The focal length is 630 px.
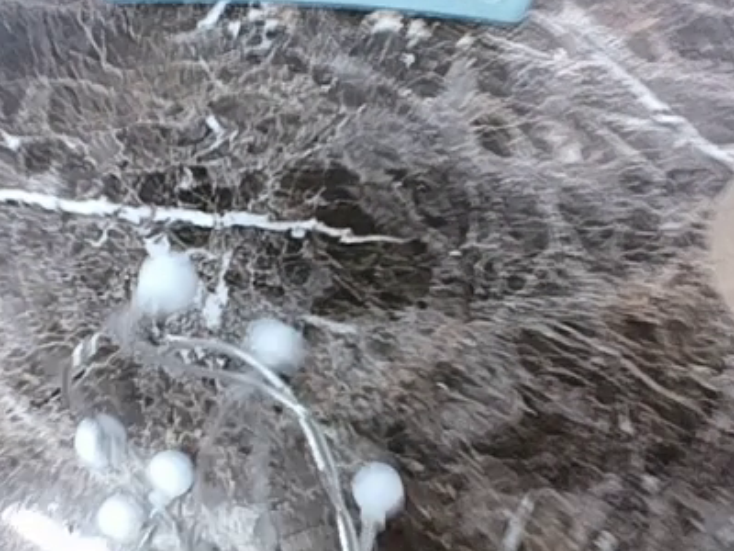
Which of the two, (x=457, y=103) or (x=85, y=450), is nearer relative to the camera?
(x=85, y=450)

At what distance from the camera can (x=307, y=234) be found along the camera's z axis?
0.221 meters

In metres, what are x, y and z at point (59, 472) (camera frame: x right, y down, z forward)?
(-0.109, 0.070, 0.198)

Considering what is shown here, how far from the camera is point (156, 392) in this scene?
206 millimetres

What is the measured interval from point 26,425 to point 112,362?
1.68 inches

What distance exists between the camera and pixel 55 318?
0.707ft

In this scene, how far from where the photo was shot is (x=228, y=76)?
243 mm

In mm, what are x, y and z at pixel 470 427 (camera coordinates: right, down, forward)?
(34, 49, 198)

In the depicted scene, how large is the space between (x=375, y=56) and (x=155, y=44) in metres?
0.096

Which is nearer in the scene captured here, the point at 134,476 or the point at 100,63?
the point at 134,476

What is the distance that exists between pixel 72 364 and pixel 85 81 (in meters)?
0.124

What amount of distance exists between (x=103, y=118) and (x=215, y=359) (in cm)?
11.5

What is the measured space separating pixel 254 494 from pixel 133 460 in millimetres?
44

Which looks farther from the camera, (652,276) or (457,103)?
(457,103)

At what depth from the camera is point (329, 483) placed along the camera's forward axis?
0.636 ft

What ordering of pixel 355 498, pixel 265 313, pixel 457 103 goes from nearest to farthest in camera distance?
1. pixel 355 498
2. pixel 265 313
3. pixel 457 103

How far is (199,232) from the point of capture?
22.3cm

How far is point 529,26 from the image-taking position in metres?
0.245

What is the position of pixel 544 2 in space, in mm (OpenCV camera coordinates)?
(77, -118, 249)

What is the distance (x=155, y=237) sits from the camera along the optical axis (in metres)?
0.223

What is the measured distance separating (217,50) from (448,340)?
0.152m

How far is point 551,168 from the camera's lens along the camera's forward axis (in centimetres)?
22.5

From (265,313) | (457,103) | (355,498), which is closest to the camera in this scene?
(355,498)
